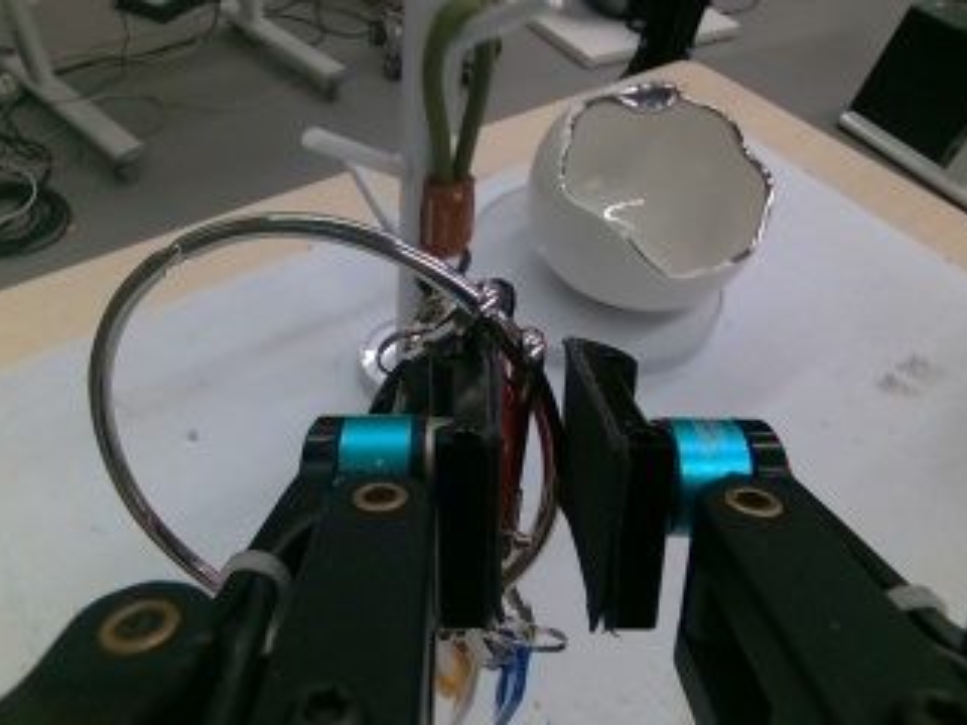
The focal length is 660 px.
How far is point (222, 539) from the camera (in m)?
0.294
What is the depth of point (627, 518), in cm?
7.9
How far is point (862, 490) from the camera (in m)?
0.350
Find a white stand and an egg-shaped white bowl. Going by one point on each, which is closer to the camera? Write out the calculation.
White stand: pixel (25, 67), depth: about 151.3 cm
Egg-shaped white bowl: pixel (651, 182), depth: about 41.0 cm
Depths: 41.0 < 151.3
Closer: egg-shaped white bowl
